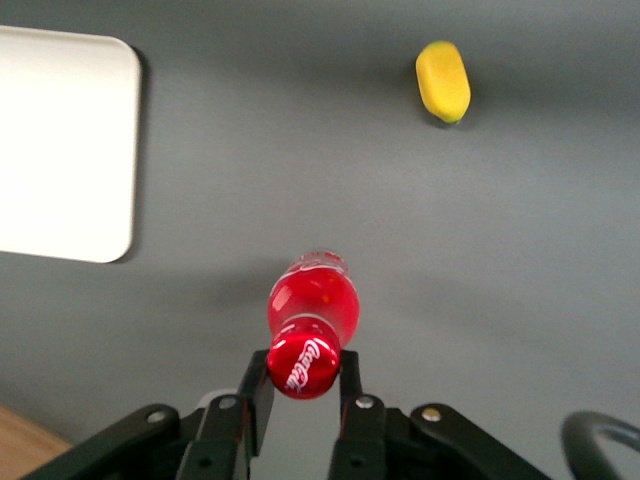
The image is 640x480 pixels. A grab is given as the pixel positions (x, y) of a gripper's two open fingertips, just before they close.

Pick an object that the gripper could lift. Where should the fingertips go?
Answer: [[408, 77], [471, 97]]

